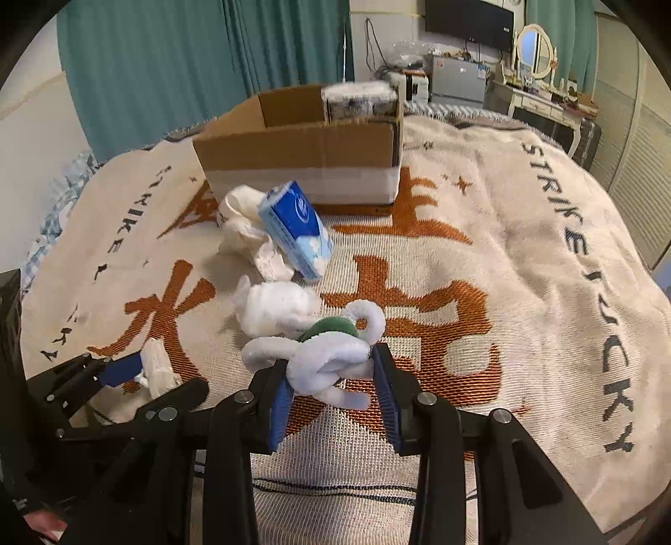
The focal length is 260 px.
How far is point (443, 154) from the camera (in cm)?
33.0
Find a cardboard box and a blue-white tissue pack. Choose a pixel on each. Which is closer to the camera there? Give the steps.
Cardboard box: pixel (276, 138), depth: about 20.4 cm
Blue-white tissue pack: pixel (287, 214), depth: about 17.7 cm
Comparison: 17.7 < 20.4
Closer to the camera: blue-white tissue pack
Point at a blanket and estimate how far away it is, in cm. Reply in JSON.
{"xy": [504, 271], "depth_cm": 21.0}
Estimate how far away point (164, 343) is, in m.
0.21
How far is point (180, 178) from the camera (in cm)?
38.5
